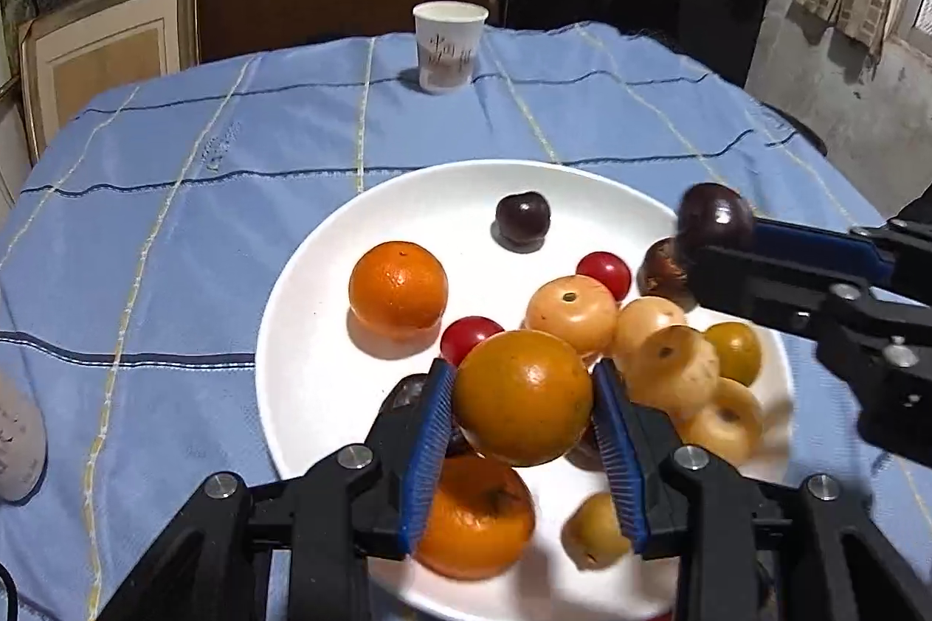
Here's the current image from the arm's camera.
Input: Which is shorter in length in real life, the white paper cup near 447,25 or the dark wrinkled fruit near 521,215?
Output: dark wrinkled fruit
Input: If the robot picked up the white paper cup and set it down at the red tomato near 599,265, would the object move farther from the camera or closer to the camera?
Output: closer
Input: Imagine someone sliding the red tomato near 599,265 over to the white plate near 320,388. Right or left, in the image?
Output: left
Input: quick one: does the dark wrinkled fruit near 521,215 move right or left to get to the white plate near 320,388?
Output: left
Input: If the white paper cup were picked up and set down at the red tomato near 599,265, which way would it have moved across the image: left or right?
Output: right
